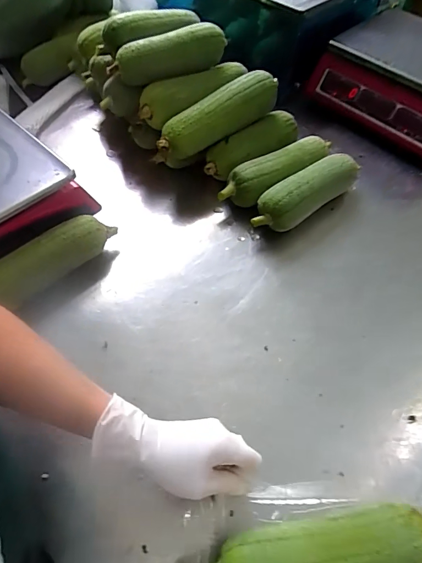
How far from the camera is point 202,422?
35.0cm

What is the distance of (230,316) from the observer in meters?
0.492

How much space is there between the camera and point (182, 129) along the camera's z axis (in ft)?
1.815

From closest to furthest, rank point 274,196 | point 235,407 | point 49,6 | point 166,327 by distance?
point 235,407 < point 166,327 < point 274,196 < point 49,6

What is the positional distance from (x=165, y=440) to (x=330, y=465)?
188 millimetres

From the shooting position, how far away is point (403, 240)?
58.9 cm

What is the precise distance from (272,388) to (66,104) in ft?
2.271

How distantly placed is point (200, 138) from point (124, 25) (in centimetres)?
21.8

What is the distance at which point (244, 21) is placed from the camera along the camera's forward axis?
2.565 ft

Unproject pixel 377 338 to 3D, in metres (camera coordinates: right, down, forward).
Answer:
(0.212, 0.074, 0.486)

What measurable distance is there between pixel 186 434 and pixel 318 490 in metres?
0.133

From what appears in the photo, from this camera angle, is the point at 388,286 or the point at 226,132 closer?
the point at 388,286

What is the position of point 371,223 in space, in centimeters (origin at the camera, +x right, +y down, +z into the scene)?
(25.3, -9.0, 61.0)

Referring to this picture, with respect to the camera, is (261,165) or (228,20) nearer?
(261,165)

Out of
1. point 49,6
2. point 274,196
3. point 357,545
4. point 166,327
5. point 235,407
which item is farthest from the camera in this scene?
point 49,6

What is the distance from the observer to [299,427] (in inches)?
16.42

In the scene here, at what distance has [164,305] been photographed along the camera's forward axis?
0.505m

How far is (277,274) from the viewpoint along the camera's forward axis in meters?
0.538

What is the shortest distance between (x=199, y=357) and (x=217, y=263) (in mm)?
152

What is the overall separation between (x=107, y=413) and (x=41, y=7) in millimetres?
834

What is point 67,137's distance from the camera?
0.723m

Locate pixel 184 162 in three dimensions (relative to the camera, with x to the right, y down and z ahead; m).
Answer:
(-0.047, -0.202, 0.636)

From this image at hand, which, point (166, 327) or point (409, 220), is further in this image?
point (409, 220)
